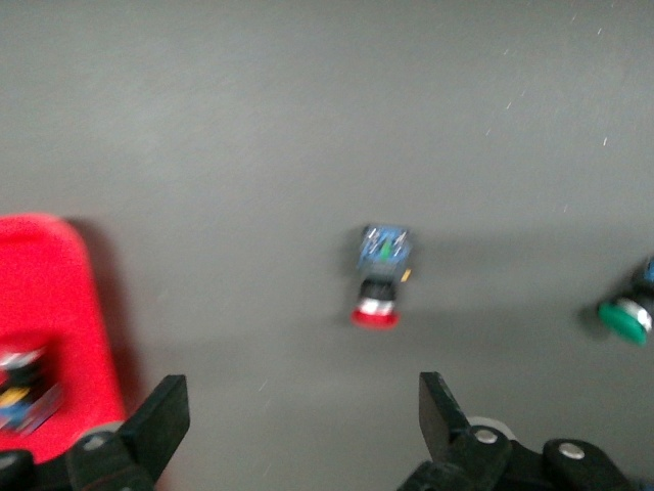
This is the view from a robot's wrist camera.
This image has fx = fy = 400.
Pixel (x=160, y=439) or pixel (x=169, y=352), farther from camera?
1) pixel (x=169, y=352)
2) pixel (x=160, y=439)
1) pixel (x=169, y=352)
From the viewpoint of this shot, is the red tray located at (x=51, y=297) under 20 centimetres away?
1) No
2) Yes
1) No
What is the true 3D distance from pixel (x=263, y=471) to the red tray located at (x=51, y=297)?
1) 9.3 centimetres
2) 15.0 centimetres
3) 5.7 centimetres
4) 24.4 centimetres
4) 24.4 centimetres
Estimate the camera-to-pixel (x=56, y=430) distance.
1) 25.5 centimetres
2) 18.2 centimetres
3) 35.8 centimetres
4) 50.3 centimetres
3) 35.8 centimetres
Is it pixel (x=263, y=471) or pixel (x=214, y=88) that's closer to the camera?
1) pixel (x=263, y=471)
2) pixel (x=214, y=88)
2) pixel (x=214, y=88)
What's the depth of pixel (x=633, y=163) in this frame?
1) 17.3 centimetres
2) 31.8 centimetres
2) 31.8 centimetres
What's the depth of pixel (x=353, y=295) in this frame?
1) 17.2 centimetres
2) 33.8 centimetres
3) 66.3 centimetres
2) 33.8 centimetres
